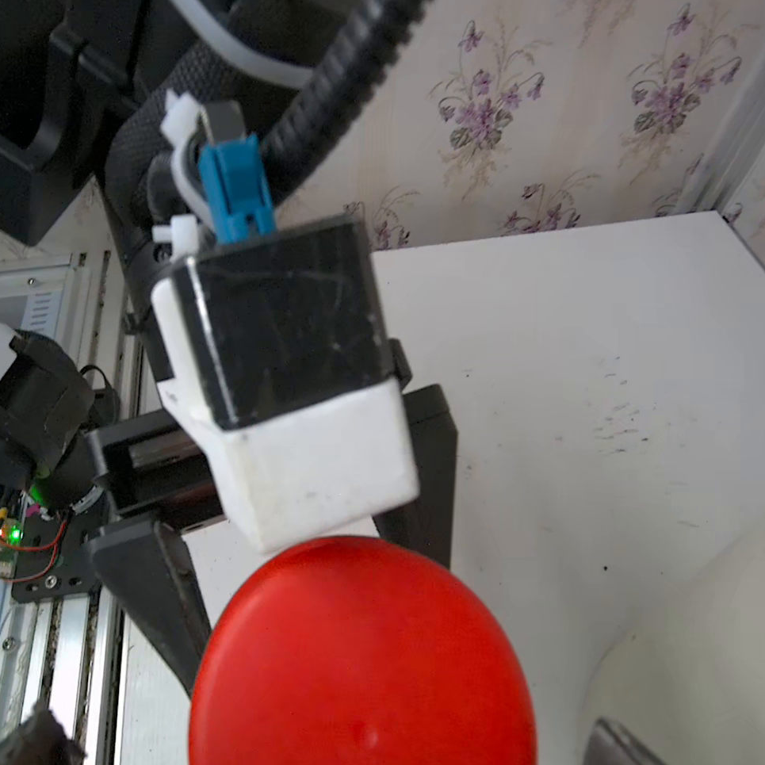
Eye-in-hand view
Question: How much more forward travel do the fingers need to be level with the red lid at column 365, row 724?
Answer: 6 millimetres.

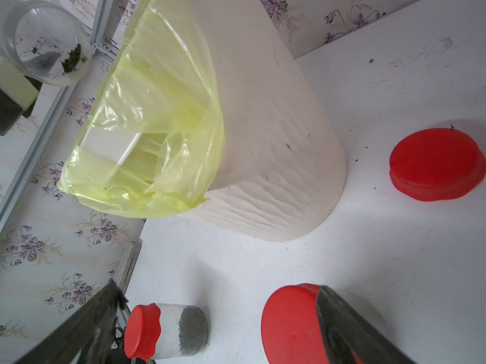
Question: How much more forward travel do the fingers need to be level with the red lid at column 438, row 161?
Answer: 132 millimetres.

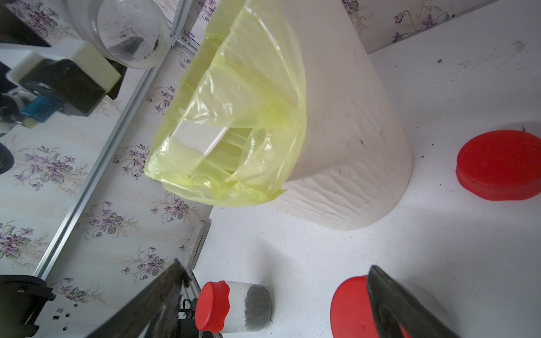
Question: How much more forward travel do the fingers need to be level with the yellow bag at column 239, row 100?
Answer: 54 millimetres.

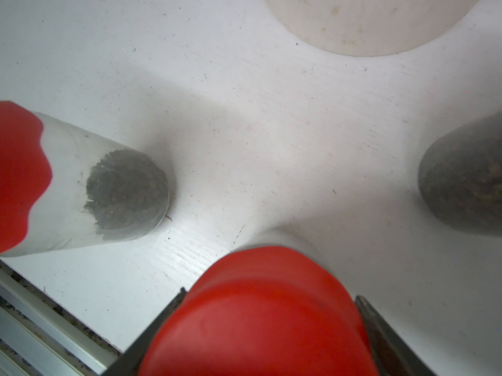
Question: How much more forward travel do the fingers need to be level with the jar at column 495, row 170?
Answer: 31 millimetres.

